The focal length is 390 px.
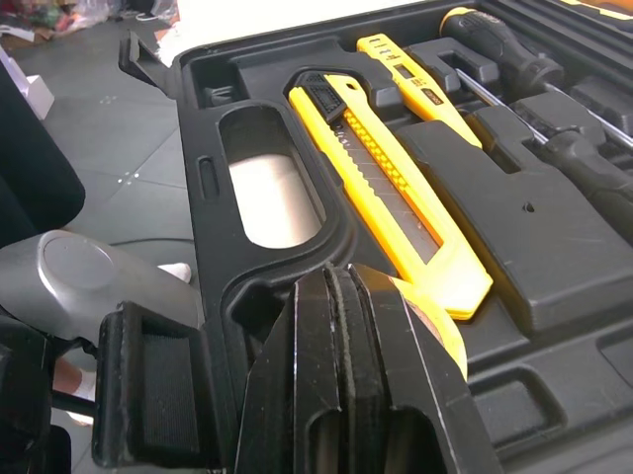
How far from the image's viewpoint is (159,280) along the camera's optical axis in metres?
0.374

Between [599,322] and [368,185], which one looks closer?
[599,322]

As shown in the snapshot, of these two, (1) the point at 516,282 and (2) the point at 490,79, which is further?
(2) the point at 490,79

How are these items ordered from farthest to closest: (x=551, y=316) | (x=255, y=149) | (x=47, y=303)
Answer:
(x=47, y=303) > (x=255, y=149) > (x=551, y=316)

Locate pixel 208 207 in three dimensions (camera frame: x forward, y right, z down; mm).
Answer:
(125, -36, -9)

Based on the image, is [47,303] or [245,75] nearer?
[245,75]

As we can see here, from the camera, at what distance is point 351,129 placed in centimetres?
15.9

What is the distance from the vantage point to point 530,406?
90 mm

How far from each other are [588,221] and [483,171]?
3.5 cm

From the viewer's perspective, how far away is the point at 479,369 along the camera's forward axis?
0.316 ft

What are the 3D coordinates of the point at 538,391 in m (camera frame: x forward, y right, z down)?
(0.092, 0.053, 0.037)

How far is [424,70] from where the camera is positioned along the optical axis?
18.7 centimetres

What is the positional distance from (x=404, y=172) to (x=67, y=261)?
30.5cm

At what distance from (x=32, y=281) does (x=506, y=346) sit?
0.336m

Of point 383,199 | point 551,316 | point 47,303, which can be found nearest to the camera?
point 551,316

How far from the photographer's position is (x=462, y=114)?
0.165m

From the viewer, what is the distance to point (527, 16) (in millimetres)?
198

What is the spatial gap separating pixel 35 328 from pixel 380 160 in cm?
30.7

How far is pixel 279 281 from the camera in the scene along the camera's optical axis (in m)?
0.106

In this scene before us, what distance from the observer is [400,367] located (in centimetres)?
6.0

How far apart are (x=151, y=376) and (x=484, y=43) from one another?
0.204m

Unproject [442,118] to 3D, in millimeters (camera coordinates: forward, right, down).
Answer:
(155, 50, -48)
